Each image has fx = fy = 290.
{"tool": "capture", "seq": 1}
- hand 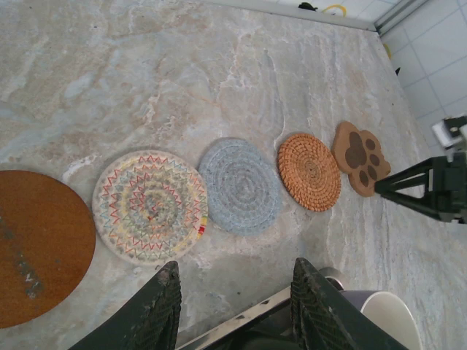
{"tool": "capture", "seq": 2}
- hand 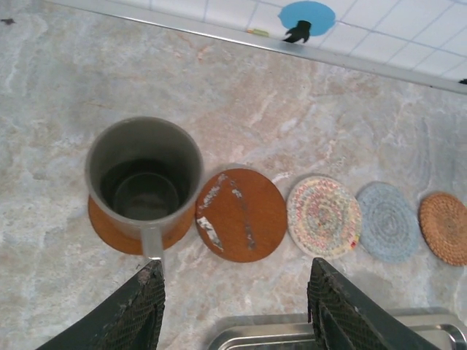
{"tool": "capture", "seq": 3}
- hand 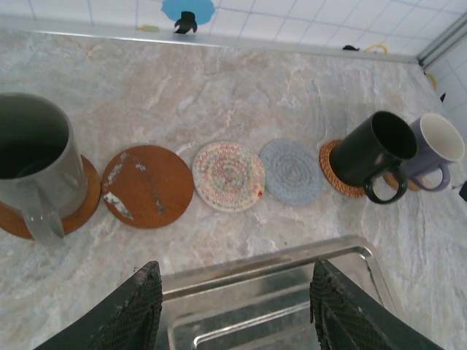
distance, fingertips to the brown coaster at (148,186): 27.5 cm
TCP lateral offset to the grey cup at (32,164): left: 22.0 cm
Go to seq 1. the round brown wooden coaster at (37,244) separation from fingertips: 18.2 cm
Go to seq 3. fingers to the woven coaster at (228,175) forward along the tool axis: 28.2 cm
